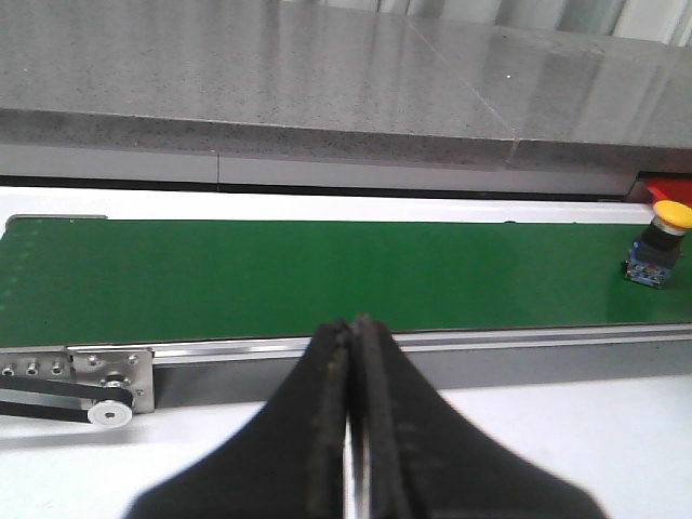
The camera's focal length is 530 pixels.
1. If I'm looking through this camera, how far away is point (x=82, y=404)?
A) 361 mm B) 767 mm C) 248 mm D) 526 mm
A
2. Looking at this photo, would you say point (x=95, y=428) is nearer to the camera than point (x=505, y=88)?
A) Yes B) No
A
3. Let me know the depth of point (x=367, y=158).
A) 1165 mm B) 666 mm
B
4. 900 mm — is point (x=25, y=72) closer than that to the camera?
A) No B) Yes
B
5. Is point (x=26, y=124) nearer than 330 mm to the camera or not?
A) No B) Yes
A
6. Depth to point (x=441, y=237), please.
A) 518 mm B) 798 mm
A
